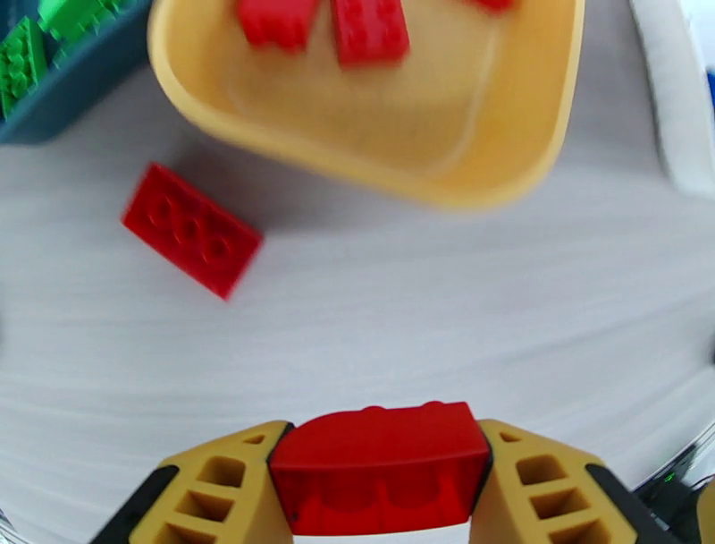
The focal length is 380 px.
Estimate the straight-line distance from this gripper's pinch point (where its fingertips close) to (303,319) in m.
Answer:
0.103

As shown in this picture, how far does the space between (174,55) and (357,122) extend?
9.4 centimetres

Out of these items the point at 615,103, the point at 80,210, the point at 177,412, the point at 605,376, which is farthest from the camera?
the point at 605,376

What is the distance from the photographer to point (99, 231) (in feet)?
0.509

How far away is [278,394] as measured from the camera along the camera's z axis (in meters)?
0.187

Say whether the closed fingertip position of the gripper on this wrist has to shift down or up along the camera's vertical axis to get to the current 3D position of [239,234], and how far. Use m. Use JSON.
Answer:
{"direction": "up", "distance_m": 0.060}

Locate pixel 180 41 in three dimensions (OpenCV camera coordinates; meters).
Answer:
(-0.070, -0.082, 0.106)

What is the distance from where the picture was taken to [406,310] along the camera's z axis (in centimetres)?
19.5

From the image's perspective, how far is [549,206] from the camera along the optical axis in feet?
0.675

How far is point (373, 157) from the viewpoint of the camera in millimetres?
177

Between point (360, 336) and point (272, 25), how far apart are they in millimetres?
157

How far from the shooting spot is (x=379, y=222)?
0.609ft

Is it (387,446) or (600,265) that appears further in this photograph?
(600,265)

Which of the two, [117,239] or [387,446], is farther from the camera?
[117,239]

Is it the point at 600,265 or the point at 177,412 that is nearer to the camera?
the point at 177,412

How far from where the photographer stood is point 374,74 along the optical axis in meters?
0.170

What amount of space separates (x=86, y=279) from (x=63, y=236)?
0.028 metres

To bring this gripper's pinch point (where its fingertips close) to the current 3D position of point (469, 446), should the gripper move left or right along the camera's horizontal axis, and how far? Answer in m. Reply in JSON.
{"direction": "right", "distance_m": 0.019}

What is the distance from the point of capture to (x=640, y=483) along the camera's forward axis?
0.297m

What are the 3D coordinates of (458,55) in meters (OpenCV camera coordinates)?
(0.048, -0.113, 0.177)

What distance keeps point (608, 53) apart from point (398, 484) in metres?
0.301

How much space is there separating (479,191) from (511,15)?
0.141m

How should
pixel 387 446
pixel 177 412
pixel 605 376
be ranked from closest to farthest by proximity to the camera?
1. pixel 387 446
2. pixel 177 412
3. pixel 605 376

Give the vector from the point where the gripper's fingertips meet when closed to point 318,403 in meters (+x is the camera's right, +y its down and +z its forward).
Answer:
(-0.030, 0.027, 0.102)

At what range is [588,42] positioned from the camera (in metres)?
0.198

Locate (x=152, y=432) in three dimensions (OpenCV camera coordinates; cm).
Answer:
(-12.8, 10.0, 17.4)

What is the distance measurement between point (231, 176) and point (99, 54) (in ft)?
0.299
